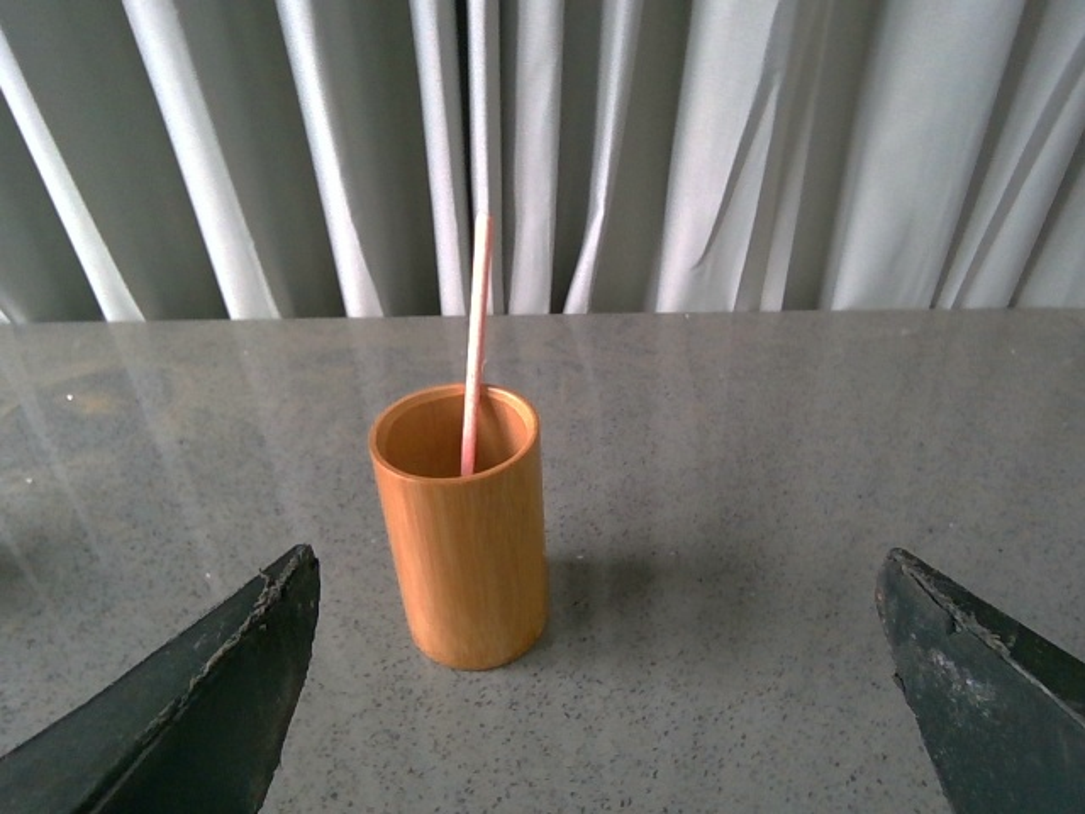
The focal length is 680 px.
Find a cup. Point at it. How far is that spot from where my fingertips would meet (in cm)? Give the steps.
Where the fingertips would meet: at (595, 565), depth: about 10.0 cm
Cup: at (465, 533), depth: about 30.2 cm
Ahead = object depth - fingertip depth = 30.2 - 10.0 = 20.2 cm
Right of the fingertips: about -4.2 cm
Down from the fingertips: about 3.1 cm
Straight-line distance = sqrt(ahead^2 + right^2 + down^2) = sqrt(20.2^2 + (-4.2)^2 + 3.1^2) = 20.9 cm
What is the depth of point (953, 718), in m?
0.084
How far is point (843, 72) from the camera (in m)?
0.597
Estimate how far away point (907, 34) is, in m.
0.561
